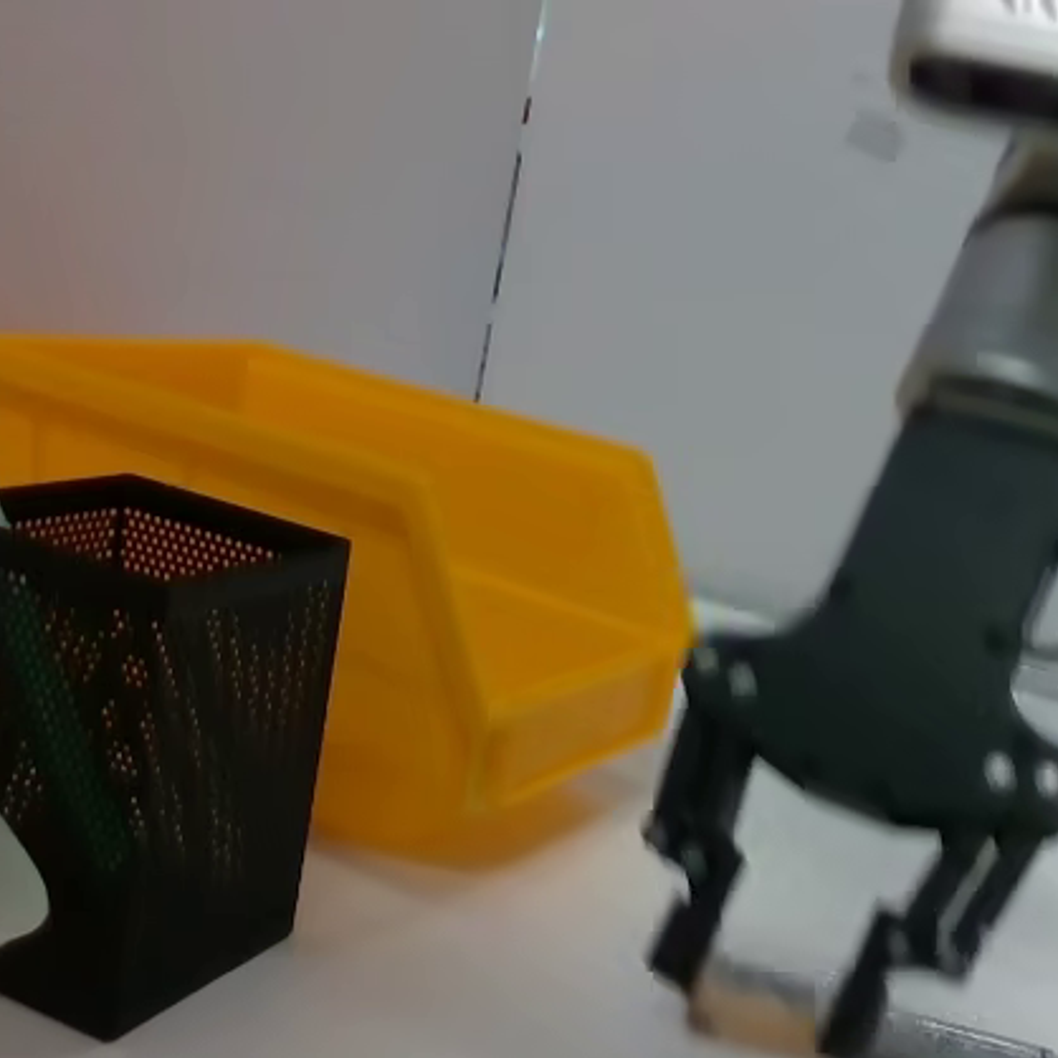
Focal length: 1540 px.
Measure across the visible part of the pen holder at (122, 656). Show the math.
Physical size ≈ 13.9 cm
Edge pixels: (62, 1020), (139, 479)
Size in the image = √((139 − 62)² + (1020 − 479)²) = 546 px
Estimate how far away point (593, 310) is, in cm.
87.1
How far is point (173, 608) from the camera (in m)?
0.326
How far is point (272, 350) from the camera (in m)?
0.606
